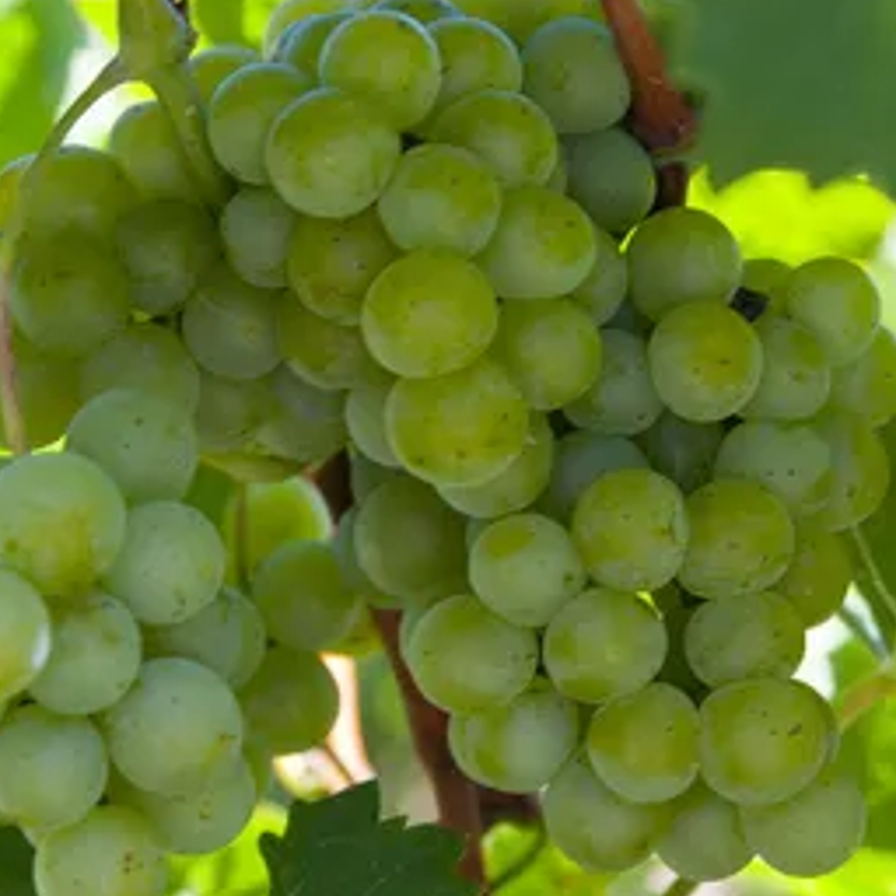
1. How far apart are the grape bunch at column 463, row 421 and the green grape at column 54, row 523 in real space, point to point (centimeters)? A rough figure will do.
5 cm.
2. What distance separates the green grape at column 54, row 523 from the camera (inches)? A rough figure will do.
16 in.
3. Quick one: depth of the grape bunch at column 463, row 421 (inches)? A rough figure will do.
16 in.
